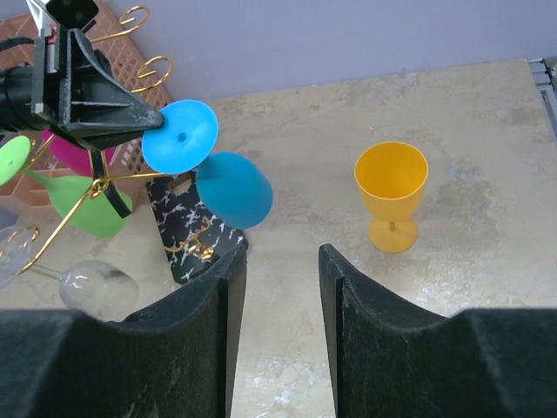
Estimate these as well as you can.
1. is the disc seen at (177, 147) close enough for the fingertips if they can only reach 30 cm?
yes
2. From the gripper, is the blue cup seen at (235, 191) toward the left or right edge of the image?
left
